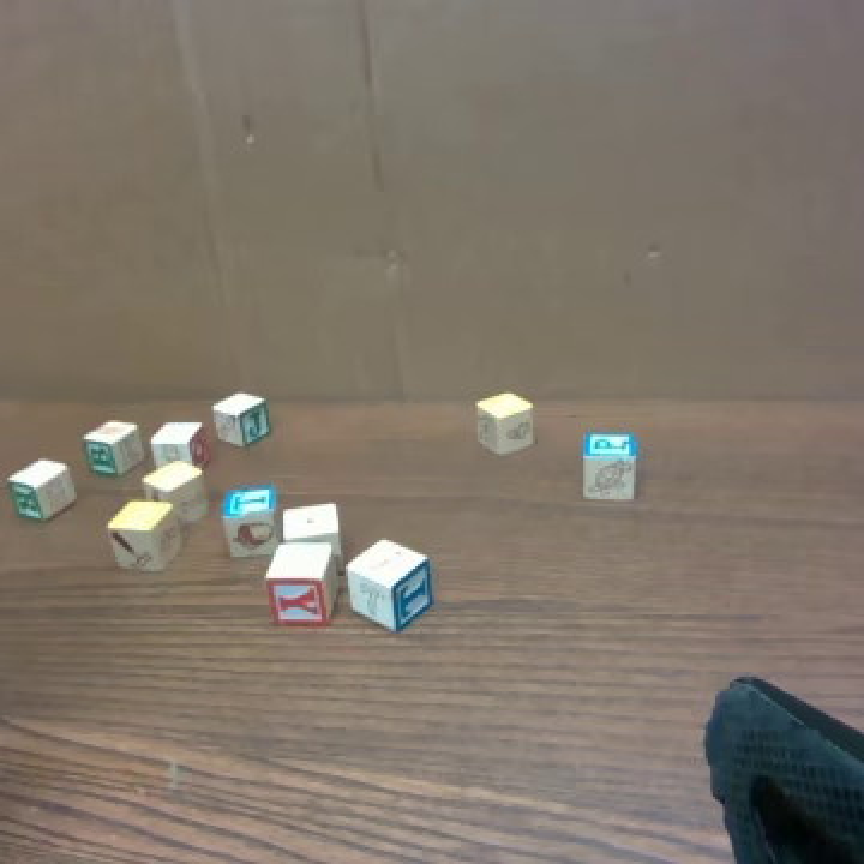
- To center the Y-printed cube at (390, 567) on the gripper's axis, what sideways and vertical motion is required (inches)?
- Right 1 in and down 6 in
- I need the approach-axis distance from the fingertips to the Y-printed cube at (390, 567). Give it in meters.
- 0.25 m
